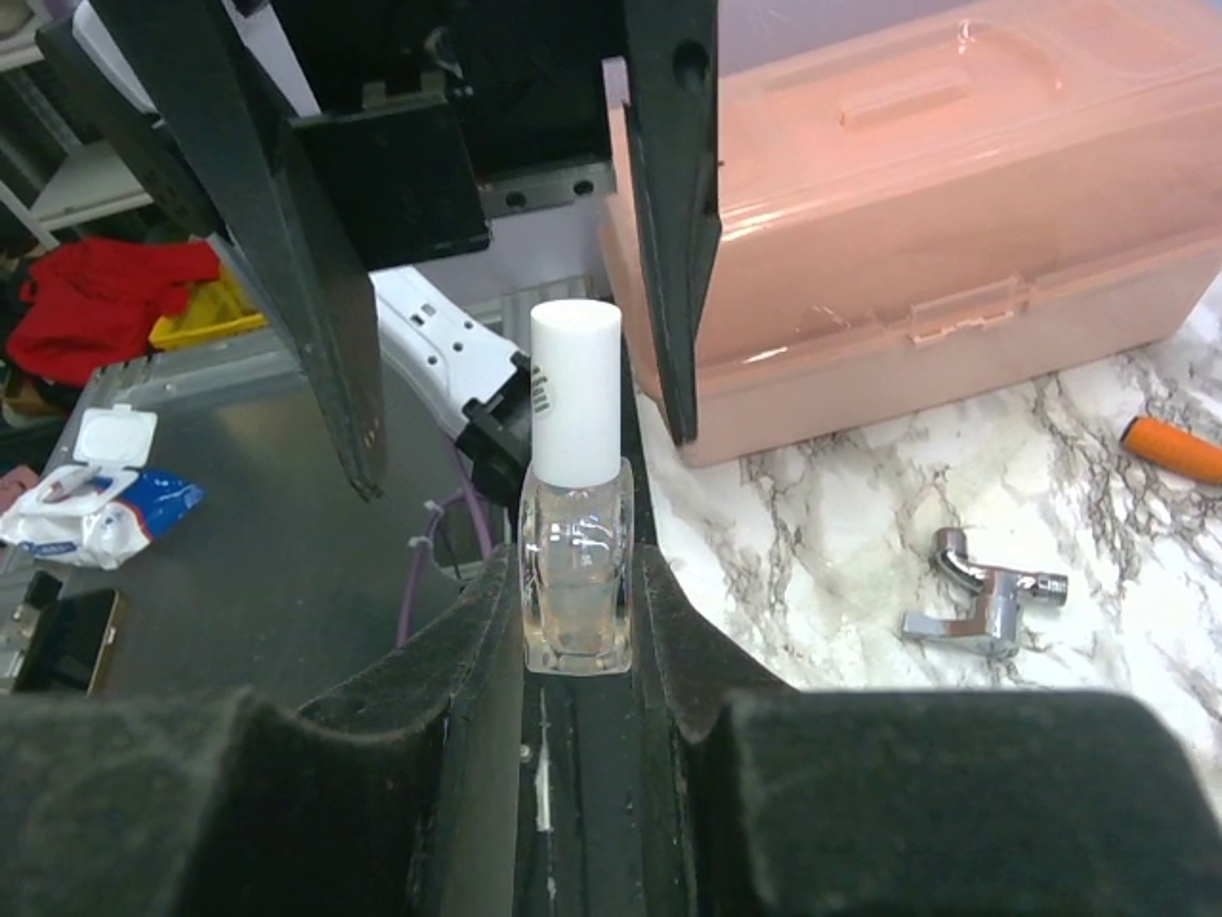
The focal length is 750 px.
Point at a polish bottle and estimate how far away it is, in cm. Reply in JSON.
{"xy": [575, 524], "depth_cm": 13.1}
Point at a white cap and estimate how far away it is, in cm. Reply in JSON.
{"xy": [575, 333], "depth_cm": 12.1}
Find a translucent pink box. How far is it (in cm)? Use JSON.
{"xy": [974, 191], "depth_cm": 43.7}
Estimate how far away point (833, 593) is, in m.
0.51
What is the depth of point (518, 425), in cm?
47.9
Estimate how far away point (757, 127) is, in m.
0.49
